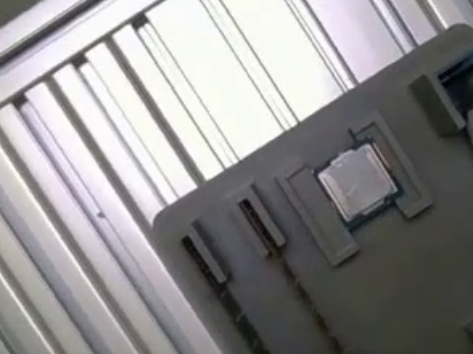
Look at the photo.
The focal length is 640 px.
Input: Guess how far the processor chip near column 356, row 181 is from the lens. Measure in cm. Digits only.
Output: 33.6
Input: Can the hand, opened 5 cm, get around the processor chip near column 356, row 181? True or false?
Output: true
